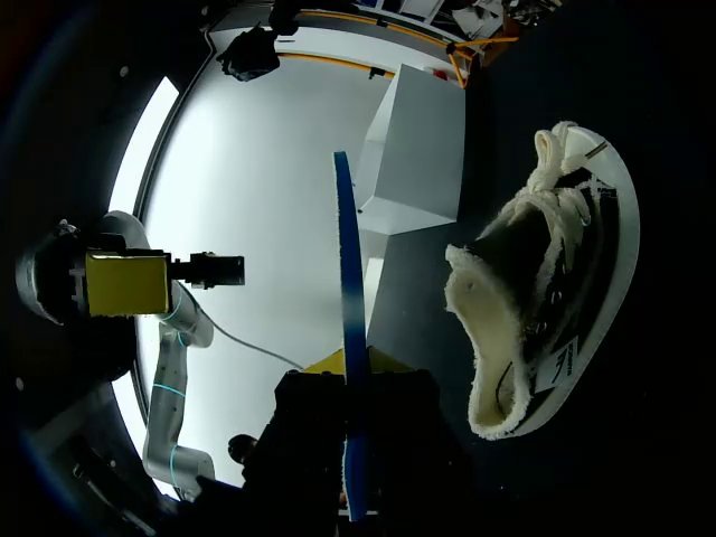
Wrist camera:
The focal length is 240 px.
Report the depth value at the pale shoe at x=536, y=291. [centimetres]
8.9 cm

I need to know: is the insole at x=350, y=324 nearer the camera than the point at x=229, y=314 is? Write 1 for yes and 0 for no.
1

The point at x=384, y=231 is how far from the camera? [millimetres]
633 mm

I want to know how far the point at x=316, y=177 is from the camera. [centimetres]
149.1 cm

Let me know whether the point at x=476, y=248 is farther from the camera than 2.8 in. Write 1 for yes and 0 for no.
1

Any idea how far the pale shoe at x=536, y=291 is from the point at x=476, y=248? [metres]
0.038 m

